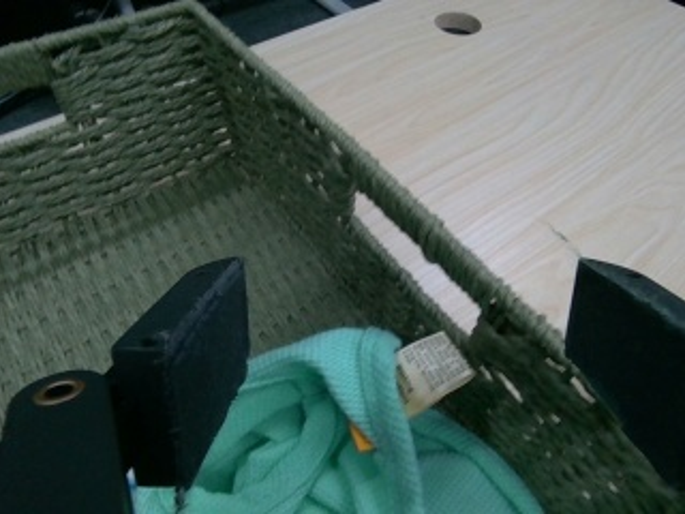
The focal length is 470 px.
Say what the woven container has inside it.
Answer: A mint-green cloth with a tag is inside the woven basket.
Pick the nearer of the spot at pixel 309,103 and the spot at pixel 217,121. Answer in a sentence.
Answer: It's the spot at pixel 309,103.
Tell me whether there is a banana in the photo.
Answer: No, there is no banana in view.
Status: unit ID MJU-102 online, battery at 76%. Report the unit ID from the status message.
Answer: The unit ID is MJU-102.
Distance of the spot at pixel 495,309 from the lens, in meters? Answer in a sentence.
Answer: That's 0.158m.
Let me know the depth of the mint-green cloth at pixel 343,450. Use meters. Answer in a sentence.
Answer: That's 0.209m.
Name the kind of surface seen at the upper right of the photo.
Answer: A light wood-grain tabletop
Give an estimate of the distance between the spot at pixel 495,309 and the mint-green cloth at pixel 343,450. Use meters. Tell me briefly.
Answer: roughly 0.101m
